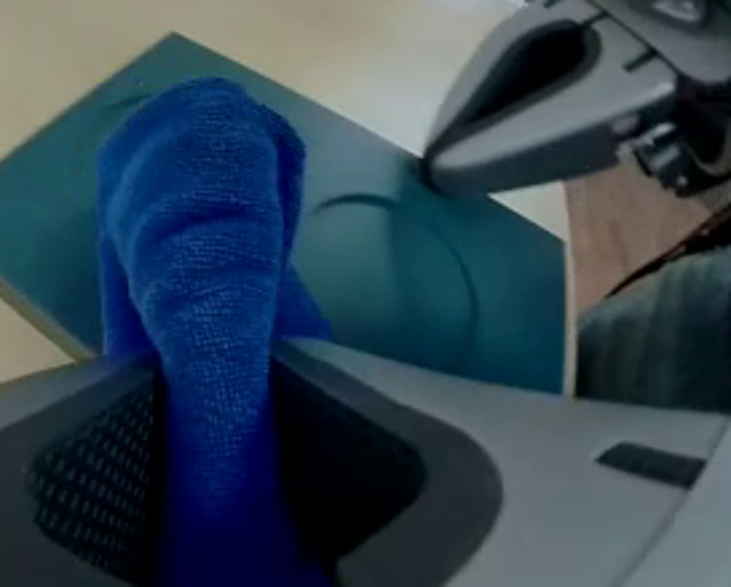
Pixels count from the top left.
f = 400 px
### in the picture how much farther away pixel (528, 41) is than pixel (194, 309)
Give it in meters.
Measured from the camera, pixel (528, 41) sits behind pixel (194, 309) by 0.076 m.

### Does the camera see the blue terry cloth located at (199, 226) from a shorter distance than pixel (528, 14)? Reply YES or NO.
YES

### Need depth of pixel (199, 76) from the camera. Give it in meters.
Relative to the camera, pixel (199, 76) sits at a depth of 0.160 m.

